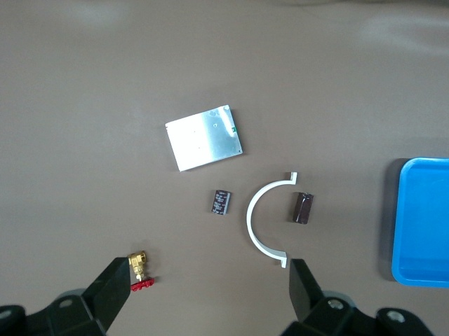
Question: Is the gripper's horizontal pixel coordinate larger or smaller than the dark brown electrolytic capacitor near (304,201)'s, when x is measured from the left edge of the camera image?
Answer: Smaller.

Question: Moving sideways, through which edge could the dark brown electrolytic capacitor leave the frame only after the longer trip: right or left?
Answer: Left.

